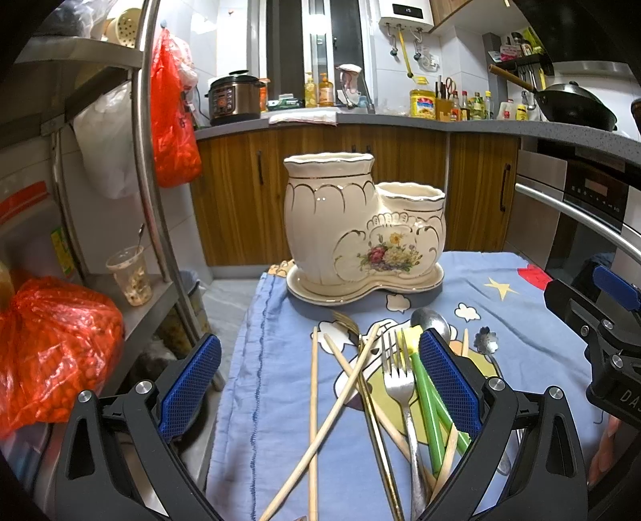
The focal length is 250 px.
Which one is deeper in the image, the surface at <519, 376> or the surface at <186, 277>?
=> The surface at <186, 277>.
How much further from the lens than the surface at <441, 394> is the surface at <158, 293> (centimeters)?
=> Around 28.8 cm, I think.
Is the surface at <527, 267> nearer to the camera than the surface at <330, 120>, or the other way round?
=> Going with the surface at <527, 267>.
